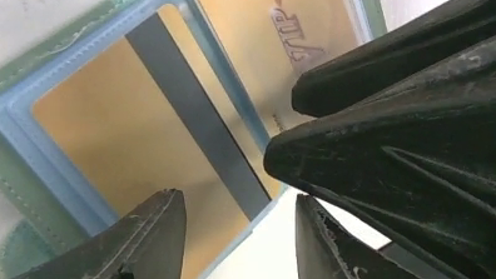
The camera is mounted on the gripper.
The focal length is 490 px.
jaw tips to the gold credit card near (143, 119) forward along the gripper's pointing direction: 0.026 m
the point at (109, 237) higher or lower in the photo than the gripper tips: lower
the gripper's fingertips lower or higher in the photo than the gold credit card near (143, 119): lower
